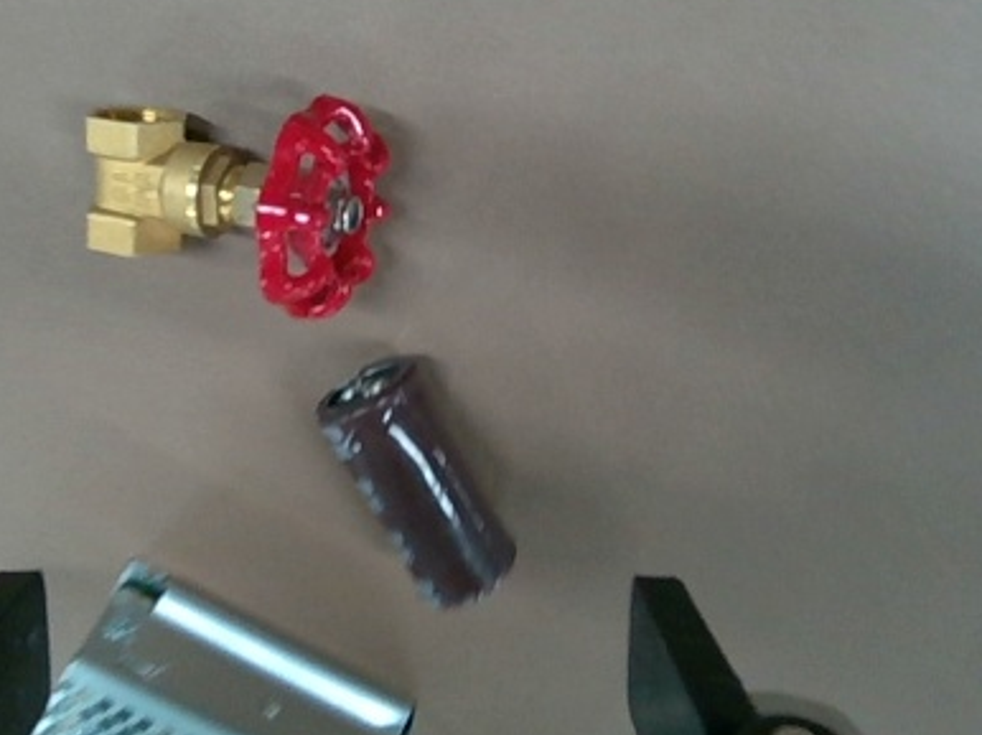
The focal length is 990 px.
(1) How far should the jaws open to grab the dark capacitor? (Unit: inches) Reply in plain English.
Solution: For the dark capacitor, the width is 1.1 inches.
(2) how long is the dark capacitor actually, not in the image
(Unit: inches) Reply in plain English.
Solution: The physical length of the dark capacitor comes to roughly 2.6 inches.
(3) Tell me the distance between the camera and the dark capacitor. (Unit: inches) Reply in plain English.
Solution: The distance from the camera to the dark capacitor is 9.9 inches.
